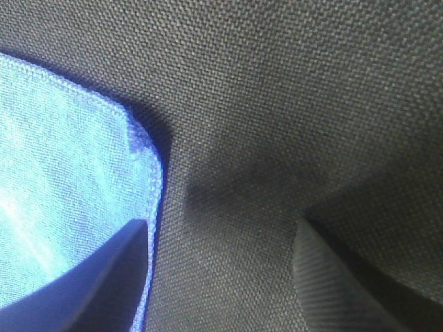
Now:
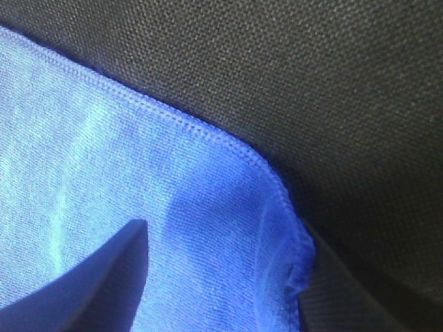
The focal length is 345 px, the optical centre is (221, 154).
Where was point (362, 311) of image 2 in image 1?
on the gripper
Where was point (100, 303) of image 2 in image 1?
on the gripper
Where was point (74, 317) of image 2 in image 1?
on the gripper
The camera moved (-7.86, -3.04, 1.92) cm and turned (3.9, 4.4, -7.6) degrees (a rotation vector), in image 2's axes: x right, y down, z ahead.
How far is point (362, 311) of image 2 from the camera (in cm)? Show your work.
Same point in image 1: it moves with the camera, so can't triangulate
Estimated depth ≈ 7.3 cm
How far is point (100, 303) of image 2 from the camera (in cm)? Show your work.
Same point in image 1: it moves with the camera, so can't triangulate
Estimated depth ≈ 7.7 cm
